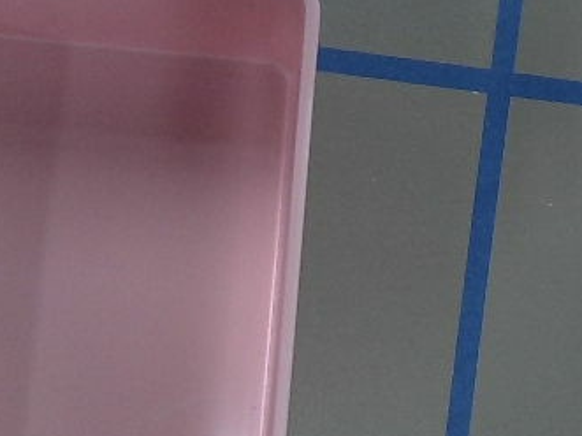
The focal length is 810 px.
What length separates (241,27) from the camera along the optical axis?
301 millimetres

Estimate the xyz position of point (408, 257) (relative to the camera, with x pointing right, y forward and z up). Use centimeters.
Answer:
(5.0, 34.1, -1.7)

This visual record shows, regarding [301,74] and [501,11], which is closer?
[301,74]

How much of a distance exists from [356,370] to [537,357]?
0.08 m

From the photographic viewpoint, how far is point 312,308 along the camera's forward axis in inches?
13.44

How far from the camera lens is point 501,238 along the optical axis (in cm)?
33.9

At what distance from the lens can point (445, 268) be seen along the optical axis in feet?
1.11

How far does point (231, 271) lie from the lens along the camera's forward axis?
34.0cm

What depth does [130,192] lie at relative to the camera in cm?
34.2

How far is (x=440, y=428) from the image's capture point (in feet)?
1.11

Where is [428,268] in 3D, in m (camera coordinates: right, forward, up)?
(0.058, 0.340, -0.021)

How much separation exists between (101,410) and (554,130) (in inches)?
8.75

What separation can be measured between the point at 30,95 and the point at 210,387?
0.454 feet

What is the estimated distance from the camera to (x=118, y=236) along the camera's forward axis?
0.34 meters

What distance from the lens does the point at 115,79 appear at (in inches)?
13.48

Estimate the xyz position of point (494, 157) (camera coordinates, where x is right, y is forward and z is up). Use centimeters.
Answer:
(8.7, 34.0, 2.6)

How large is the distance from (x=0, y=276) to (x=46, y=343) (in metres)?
0.03

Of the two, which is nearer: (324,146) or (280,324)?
(280,324)

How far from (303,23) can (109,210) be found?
0.13m

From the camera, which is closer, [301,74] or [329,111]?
[301,74]

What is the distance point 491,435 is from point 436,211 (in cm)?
9.9
